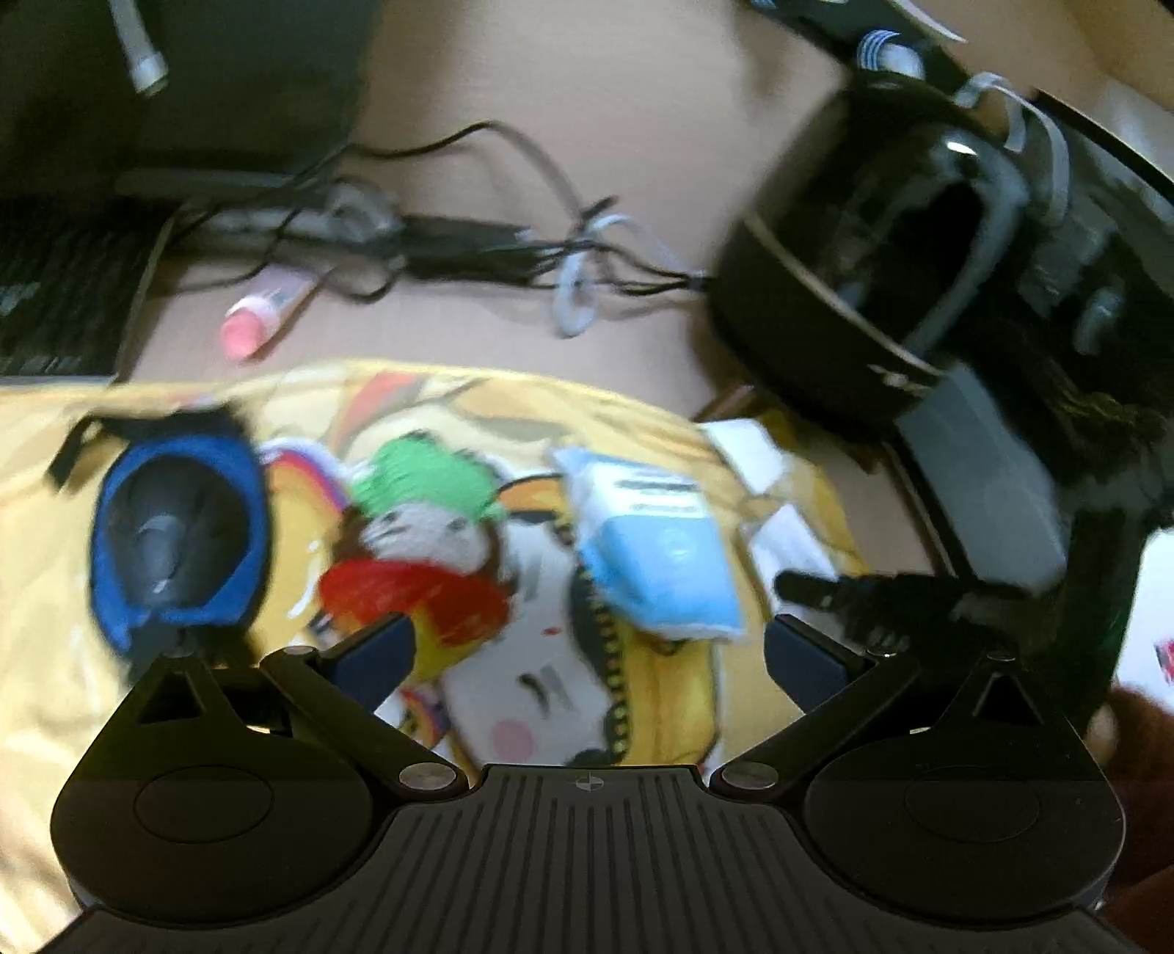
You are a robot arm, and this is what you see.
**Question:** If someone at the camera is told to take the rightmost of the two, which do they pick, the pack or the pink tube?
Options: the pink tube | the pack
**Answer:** the pack

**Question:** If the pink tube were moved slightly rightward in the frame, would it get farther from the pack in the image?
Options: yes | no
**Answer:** no

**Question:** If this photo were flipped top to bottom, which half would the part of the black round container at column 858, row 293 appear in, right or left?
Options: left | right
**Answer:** right

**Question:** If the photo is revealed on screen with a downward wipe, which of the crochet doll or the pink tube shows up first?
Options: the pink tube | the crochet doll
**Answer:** the pink tube

